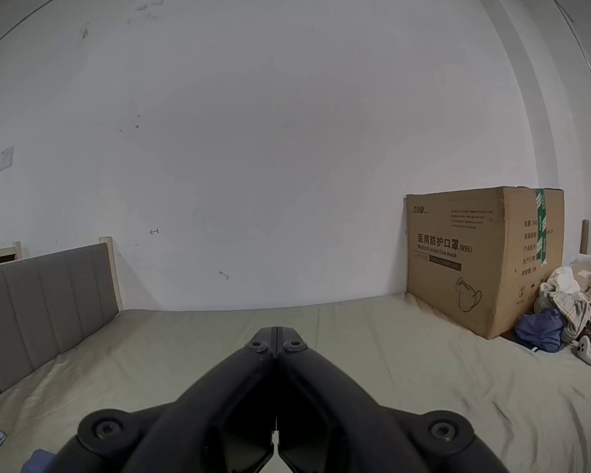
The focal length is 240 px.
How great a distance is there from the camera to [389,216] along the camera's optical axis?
117.9cm

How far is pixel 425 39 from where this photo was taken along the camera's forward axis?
1103 millimetres

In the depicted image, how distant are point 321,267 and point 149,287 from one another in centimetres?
86.7

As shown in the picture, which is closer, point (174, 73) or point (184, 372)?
point (184, 372)

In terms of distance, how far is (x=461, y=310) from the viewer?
783mm

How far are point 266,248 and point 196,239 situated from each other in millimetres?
334

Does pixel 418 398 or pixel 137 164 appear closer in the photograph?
pixel 418 398

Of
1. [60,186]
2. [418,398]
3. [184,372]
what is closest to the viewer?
[418,398]

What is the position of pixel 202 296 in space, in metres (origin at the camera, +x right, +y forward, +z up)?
(-0.444, 1.106, -0.296)

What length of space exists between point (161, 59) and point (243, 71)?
1.604ft

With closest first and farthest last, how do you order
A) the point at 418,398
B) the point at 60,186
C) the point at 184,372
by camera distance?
the point at 418,398 → the point at 184,372 → the point at 60,186

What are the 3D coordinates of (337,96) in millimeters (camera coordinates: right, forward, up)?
(221, 1087, 697)

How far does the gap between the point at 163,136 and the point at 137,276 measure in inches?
28.18

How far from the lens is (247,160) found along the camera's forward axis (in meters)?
1.072

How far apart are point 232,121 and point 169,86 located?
0.415 m

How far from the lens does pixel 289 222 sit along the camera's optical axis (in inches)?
44.21

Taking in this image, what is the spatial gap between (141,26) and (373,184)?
5.466 feet

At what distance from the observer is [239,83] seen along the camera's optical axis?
102.6 centimetres

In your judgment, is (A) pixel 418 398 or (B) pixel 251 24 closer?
(A) pixel 418 398

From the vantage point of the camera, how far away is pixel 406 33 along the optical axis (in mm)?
1086

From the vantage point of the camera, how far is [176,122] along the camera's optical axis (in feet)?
3.311

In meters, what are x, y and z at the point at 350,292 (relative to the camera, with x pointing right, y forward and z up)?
(0.278, 1.191, -0.282)

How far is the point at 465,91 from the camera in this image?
3.833 feet
